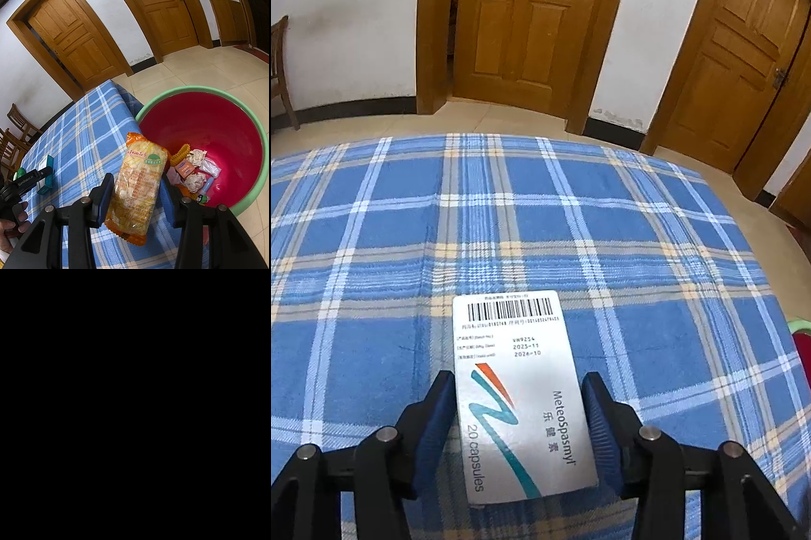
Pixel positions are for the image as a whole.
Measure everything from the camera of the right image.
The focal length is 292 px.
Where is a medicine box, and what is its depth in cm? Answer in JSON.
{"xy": [518, 393], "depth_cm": 10.9}
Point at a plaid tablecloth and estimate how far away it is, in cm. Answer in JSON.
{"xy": [386, 237], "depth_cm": 16.4}
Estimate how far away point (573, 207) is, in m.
0.199
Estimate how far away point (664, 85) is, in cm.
107.3
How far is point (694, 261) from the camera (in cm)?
18.9
